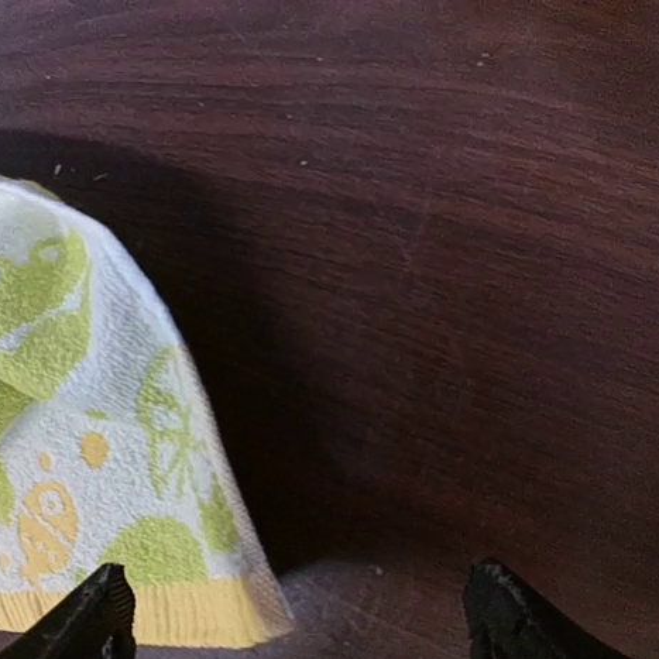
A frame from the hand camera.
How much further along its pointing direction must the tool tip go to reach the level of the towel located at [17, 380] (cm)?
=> 4.5cm
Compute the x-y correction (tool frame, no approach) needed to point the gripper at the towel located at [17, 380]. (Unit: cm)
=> Left by 8.2cm, up by 2.5cm
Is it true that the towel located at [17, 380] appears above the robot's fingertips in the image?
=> Yes
